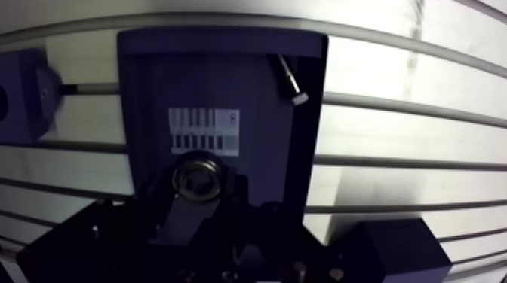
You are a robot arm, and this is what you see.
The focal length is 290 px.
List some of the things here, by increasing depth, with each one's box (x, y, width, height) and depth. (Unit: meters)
dark blue block: [0, 50, 60, 94], 0.173 m
silver metal bolt: [278, 55, 31, 50], 0.177 m
dark blue block: [331, 219, 121, 64], 0.214 m

